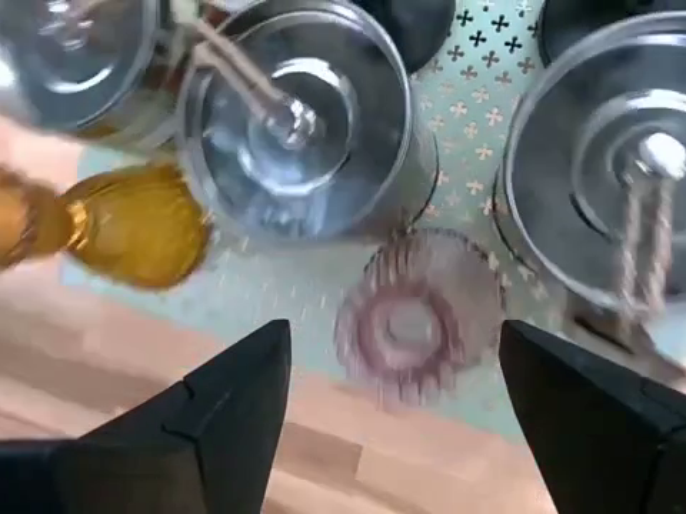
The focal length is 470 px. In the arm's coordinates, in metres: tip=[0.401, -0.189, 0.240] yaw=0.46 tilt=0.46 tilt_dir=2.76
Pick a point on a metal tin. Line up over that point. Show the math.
Metal tin: pixel (343, 187)
Where the gripper would land: (440, 309)
Error right in the image ≈ -0.024 m
Error up in the image ≈ 0.039 m
Image right, in the arm's axes = (cos(yaw), sin(yaw)) = (cos(0.46), sin(0.46)) = (0.896, 0.444)
Image up, in the arm's axes = (-sin(yaw), cos(yaw)) = (-0.444, 0.896)
Move = error right · image right + error up · image up = -0.024 · (0.896, 0.444) + 0.039 · (-0.444, 0.896) = (-0.039, 0.024) m
Goal = tip + move = (0.401, -0.189) + (-0.039, 0.024) = (0.362, -0.165) m
Length of the move = √((-0.039)² + 0.024²) = 0.046 m
Lined up to begin with (within 0.02 m)? 0.046 ≥ 0.02, so no
